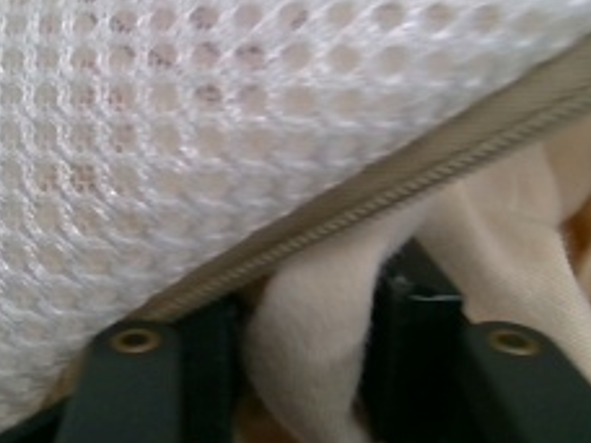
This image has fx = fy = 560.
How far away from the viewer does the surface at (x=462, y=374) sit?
7.4 centimeters

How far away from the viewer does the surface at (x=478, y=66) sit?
6.5 centimeters

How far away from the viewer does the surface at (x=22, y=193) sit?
7.1 centimeters

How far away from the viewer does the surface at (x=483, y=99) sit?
6.7 centimeters

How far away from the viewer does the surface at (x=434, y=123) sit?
6.7 centimeters

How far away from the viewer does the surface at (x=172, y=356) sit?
6.9 centimeters

